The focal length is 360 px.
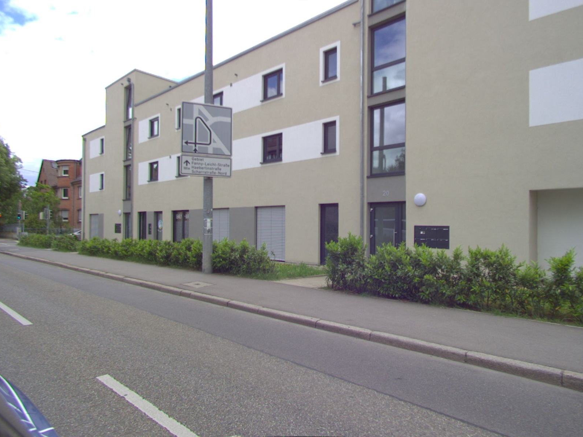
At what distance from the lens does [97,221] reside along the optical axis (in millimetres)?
30917

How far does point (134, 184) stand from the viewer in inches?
1033

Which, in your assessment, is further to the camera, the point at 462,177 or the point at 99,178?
the point at 99,178

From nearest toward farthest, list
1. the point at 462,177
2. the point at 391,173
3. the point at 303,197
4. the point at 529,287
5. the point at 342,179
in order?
the point at 529,287, the point at 462,177, the point at 391,173, the point at 342,179, the point at 303,197

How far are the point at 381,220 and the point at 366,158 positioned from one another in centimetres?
223

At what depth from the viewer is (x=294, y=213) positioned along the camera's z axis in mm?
15462

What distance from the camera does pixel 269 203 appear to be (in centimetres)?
1659

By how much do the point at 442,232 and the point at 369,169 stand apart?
3.44m

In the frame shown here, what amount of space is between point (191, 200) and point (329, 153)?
398 inches

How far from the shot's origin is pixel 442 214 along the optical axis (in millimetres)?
11177

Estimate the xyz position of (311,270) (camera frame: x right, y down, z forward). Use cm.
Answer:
(68, 167, 1203)

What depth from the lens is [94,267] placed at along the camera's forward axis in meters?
13.9

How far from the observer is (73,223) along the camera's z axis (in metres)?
47.8

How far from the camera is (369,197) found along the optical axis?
510 inches

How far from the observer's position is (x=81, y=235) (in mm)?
40569

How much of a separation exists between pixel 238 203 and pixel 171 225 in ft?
21.9

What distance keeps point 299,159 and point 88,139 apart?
83.9ft

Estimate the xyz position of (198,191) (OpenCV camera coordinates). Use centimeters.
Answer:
(-522, -146, 2066)

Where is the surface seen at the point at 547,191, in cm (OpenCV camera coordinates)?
(746, -77, 1031)

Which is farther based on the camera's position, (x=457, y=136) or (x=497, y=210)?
(x=457, y=136)

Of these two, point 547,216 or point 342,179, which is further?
point 342,179

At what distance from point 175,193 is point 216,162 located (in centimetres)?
1231

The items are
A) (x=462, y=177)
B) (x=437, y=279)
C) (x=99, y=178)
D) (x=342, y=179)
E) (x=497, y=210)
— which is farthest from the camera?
(x=99, y=178)
